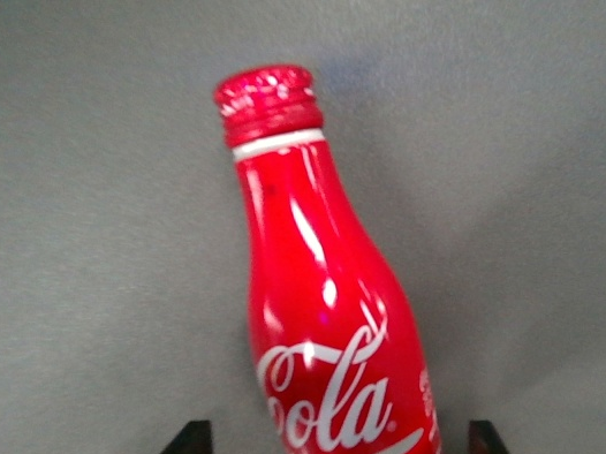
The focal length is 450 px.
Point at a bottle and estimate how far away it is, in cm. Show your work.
Pixel: (341, 371)
Edges: (250, 334), (405, 297)
Size in pixels = sqrt((405 - 250)**2 + (334 - 297)**2) = 159 px
Actual size ~ 4.8 cm
Depth = focal length * actual size / size in pixels = 450 * 4.8 / 159 = 13.6 cm
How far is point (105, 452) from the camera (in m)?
0.170
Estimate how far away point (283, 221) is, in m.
0.123
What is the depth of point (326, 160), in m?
0.128
